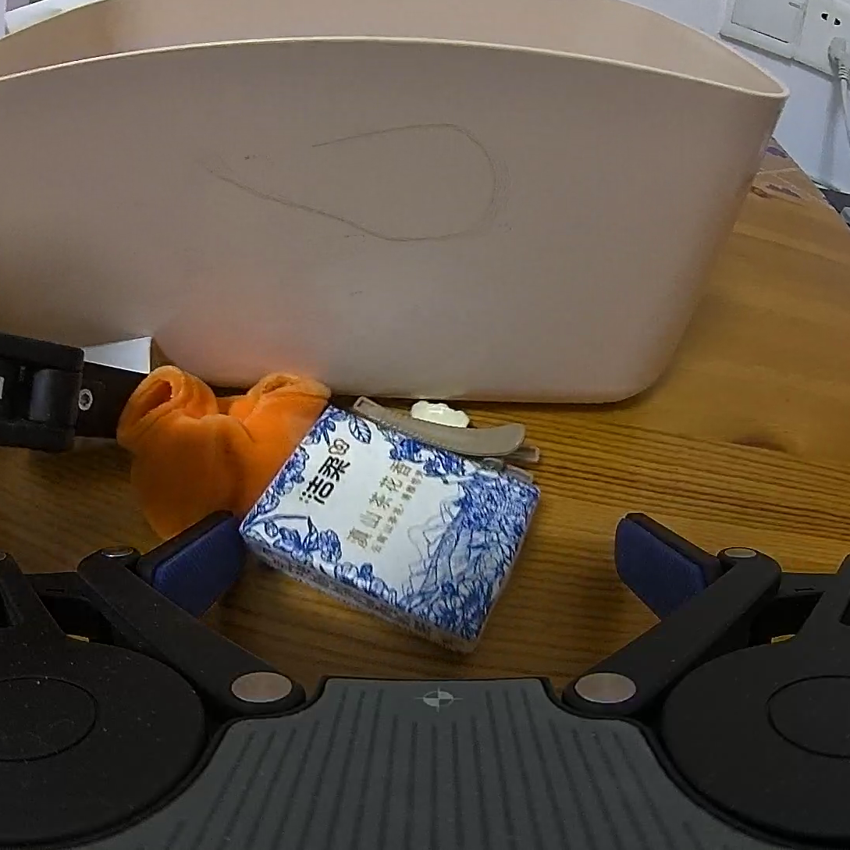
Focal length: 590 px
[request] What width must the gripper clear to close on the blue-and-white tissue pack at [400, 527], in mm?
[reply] 63 mm
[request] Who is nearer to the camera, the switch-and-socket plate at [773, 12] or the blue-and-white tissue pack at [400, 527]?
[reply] The blue-and-white tissue pack
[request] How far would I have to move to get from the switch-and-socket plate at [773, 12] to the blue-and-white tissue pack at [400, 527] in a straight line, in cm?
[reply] 62.2 cm
